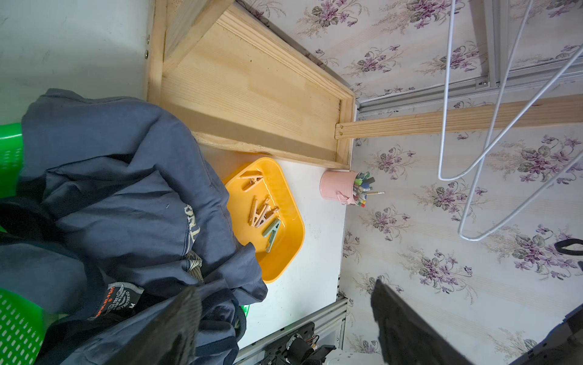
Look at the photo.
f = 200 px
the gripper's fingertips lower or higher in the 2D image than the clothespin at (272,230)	lower
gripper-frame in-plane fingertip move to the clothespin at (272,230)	left 0.040 metres, then down 0.244 metres
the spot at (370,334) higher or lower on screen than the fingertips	lower
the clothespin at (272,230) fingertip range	0.419 metres
